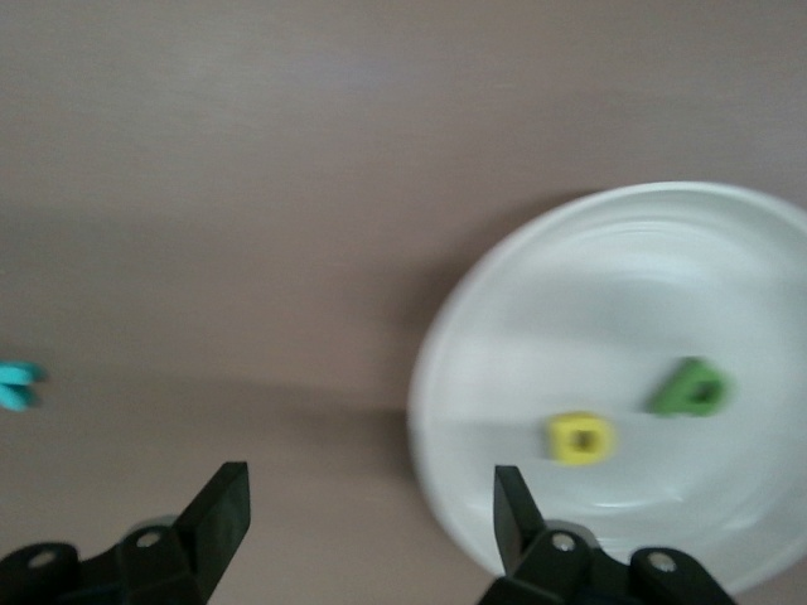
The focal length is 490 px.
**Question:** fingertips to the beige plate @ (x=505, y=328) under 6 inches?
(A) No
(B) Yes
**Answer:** B

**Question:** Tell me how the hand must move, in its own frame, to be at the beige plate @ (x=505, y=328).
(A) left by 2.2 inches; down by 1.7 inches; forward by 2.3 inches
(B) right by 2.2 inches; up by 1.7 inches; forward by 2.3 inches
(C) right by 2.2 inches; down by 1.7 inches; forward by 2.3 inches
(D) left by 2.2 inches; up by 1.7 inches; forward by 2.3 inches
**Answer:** B

